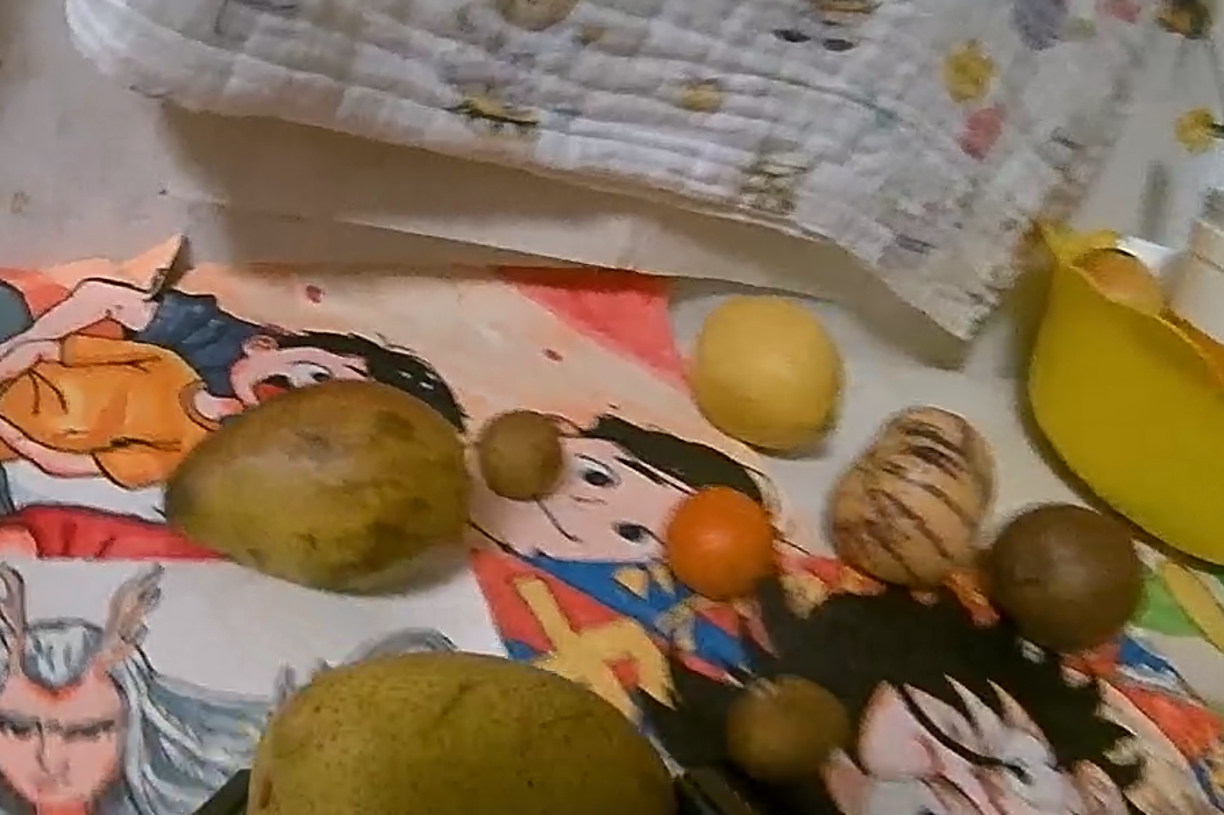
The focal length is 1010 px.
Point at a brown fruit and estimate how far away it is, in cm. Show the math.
Pixel: (519, 453)
Endpoints: (519, 410), (519, 501)
Apparent size = 501 - 410 = 91 px
Real size: about 2.8 cm
Depth = focal length * real size / apparent size = 1010 * 2.8 / 91 = 31.1 cm
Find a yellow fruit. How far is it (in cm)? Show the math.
Pixel: (765, 372)
Endpoints: (696, 347), (838, 398)
Apparent size = sqrt((838 - 696)^2 + (398 - 347)^2) = 151 px
Real size: about 5.6 cm
Depth = focal length * real size / apparent size = 1010 * 5.6 / 151 = 37.5 cm
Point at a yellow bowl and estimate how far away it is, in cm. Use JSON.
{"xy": [1171, 434], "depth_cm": 36.0}
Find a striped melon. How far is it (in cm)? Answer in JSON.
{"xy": [914, 497], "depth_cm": 29.4}
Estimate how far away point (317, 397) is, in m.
0.23
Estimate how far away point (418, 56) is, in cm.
28.8
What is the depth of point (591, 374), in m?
0.39
